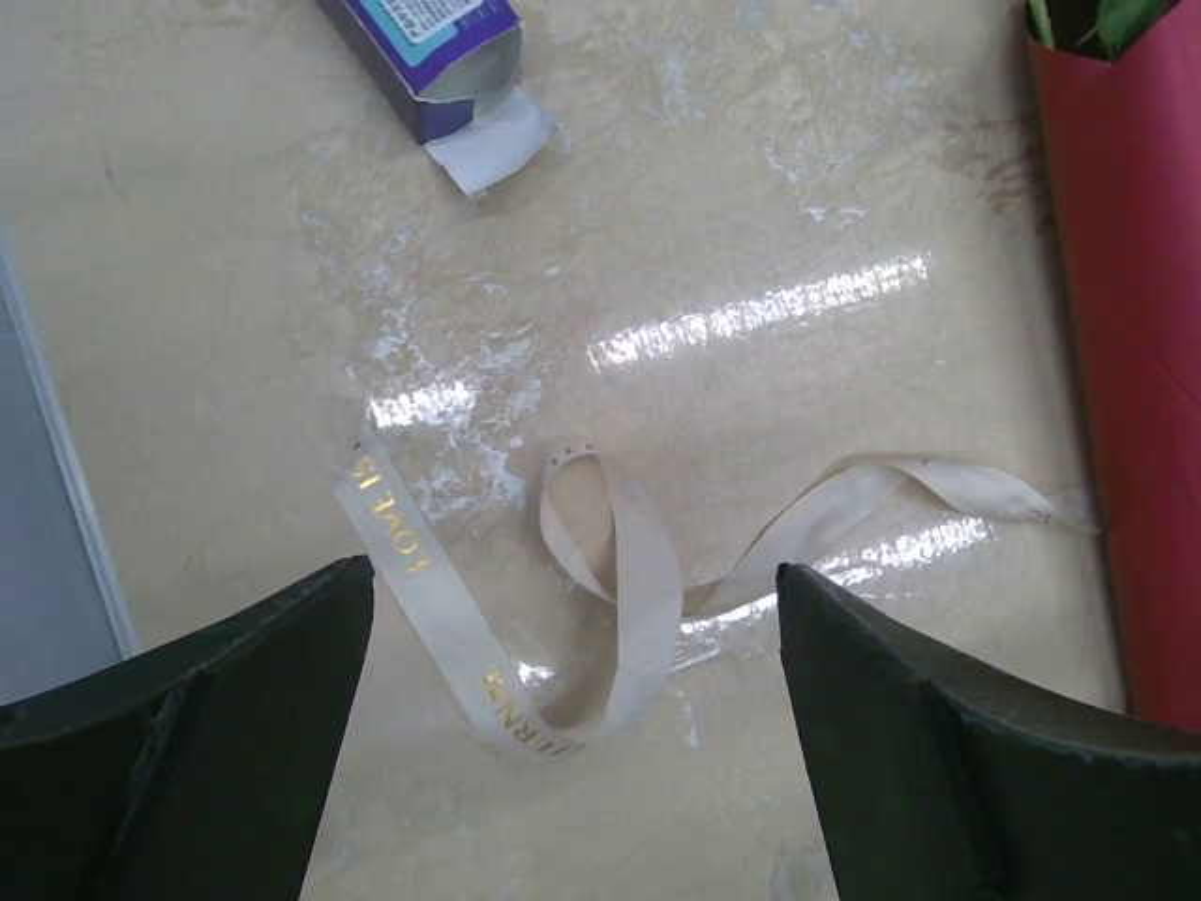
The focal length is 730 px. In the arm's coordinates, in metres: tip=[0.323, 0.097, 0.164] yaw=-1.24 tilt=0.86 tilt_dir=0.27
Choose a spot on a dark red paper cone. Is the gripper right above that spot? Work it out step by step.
Dark red paper cone: pixel (1123, 121)
Going straight down, the gripper lands at: (560, 520)
Error right in the image ≈ 0.210 m
Error up in the image ≈ 0.153 m
Image right, in the arm's axes = (cos(yaw), sin(yaw)) = (cos(-1.24), sin(-1.24)) = (0.325, -0.946)
Image up, in the arm's axes = (-sin(yaw), cos(yaw)) = (0.946, 0.325)
Move = error right × image right + error up × image up = 0.210 × (0.325, -0.946) + 0.153 × (0.946, 0.325) = (0.213, -0.149) m
New position = tip + move = (0.323, 0.097) + (0.213, -0.149) = (0.536, -0.052) m
Length of the move = √(0.213² + (-0.149)²) = 0.260 m
Lined up (within 0.02 m)? 0.260 ≥ 0.02, so no
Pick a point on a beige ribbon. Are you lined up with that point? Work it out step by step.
Beige ribbon: pixel (447, 620)
Going straight down, the gripper lands at: (560, 520)
Error right in the image ≈ -0.045 m
Error up in the image ≈ -0.039 m
Image right, in the arm's axes = (cos(yaw), sin(yaw)) = (cos(-1.24), sin(-1.24)) = (0.325, -0.946)
Image up, in the arm's axes = (-sin(yaw), cos(yaw)) = (0.946, 0.325)
Move = error right × image right + error up × image up = -0.045 × (0.325, -0.946) + (-0.039) × (0.946, 0.325) = (-0.052, 0.030) m
New position = tip + move = (0.323, 0.097) + (-0.052, 0.030) = (0.271, 0.127) m
Length of the move = √((-0.052)² + 0.030²) = 0.060 m
Lined up (within 0.02 m)? 0.060 ≥ 0.02, so no
